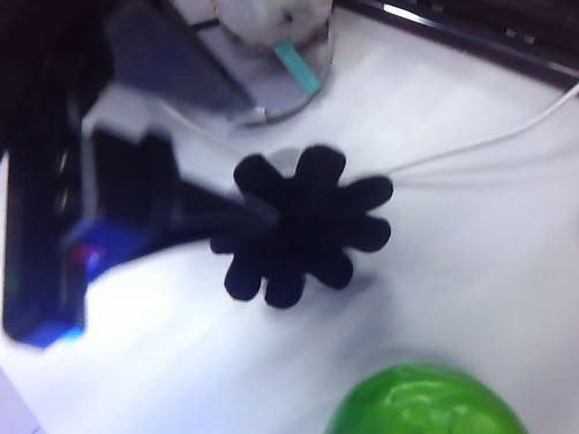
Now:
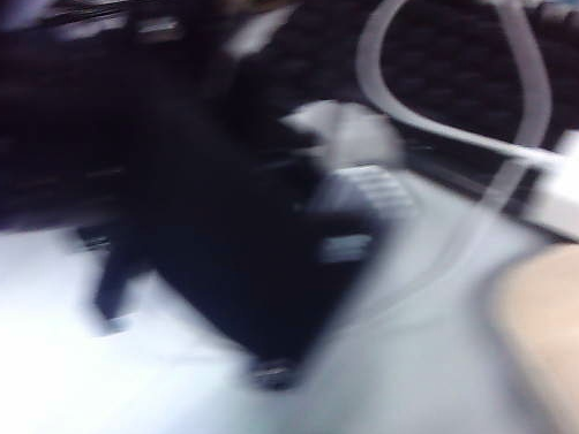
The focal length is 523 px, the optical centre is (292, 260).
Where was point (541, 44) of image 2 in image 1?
out of view
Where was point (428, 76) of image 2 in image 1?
out of view
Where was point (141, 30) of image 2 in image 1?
out of view
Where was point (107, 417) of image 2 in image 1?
[200, 333]
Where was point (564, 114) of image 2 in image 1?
out of view
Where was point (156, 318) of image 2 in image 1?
hidden
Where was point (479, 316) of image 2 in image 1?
out of view
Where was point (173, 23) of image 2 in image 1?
out of view
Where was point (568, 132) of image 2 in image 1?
out of view
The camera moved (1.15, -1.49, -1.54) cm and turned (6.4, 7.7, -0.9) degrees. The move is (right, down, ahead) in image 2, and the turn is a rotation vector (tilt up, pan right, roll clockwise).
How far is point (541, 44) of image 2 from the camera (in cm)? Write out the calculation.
Same point in image 1: out of view, so can't triangulate
Depth by eye ≈ 32.3 cm
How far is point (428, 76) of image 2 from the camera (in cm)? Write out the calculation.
Same point in image 1: out of view, so can't triangulate
Depth by eye ≈ 32.7 cm
